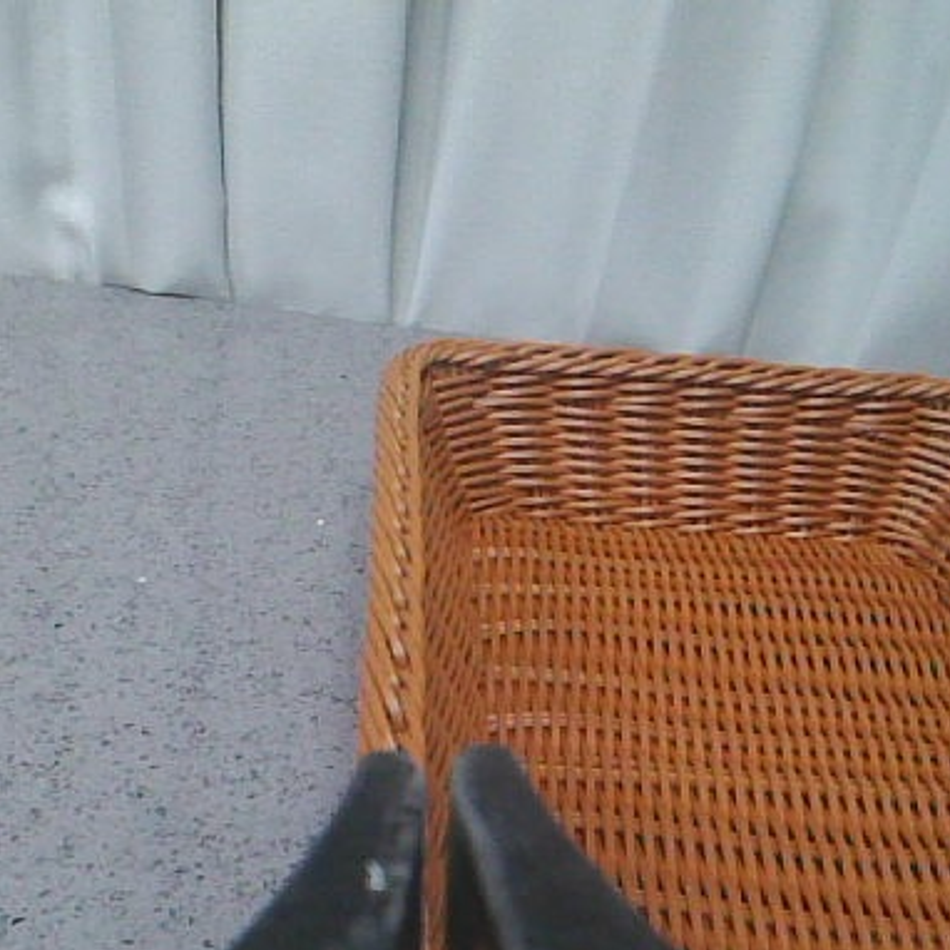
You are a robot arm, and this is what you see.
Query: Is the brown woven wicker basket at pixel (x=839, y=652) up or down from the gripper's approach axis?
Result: Down.
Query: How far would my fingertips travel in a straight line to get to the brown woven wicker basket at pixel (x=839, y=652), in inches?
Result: ~12.4in.
